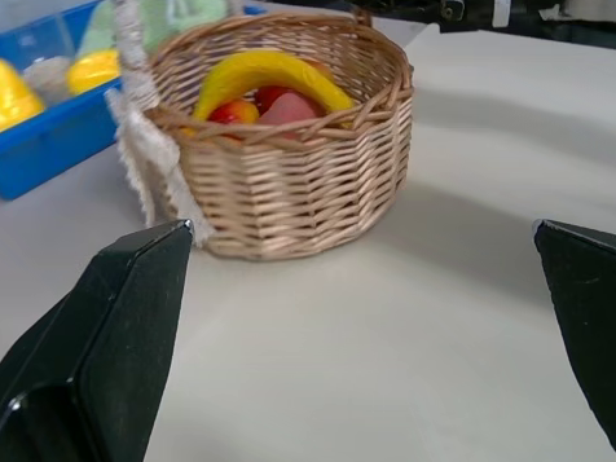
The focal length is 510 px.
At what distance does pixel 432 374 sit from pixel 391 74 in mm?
217

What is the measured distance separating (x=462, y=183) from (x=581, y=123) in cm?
16.3

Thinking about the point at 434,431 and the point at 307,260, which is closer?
the point at 434,431

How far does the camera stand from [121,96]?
32.5 centimetres

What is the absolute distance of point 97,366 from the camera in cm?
6.4

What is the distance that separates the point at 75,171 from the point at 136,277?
0.44 m

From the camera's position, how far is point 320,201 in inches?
12.91

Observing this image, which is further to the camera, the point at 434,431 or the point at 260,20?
the point at 260,20

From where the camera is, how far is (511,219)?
14.78 inches

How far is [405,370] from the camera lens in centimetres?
28.5

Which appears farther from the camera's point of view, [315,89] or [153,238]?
[315,89]

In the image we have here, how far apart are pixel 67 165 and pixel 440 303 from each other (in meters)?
0.35

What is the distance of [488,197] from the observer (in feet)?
1.30

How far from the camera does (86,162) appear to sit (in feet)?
1.57

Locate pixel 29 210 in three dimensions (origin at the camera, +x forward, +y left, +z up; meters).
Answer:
(0.431, 0.233, 0.018)

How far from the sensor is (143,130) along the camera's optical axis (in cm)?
30.1

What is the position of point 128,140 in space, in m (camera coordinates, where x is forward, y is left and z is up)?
(0.307, 0.107, 0.054)

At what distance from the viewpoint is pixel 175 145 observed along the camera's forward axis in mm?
310

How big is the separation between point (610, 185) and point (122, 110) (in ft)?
1.21

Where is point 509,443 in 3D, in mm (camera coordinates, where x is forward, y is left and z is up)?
(249, -98, -104)

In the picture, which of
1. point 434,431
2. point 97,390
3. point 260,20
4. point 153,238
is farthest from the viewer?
point 260,20

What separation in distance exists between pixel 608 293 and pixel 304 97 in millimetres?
333

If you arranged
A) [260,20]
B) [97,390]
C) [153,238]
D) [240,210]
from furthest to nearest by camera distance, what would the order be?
[260,20], [240,210], [153,238], [97,390]
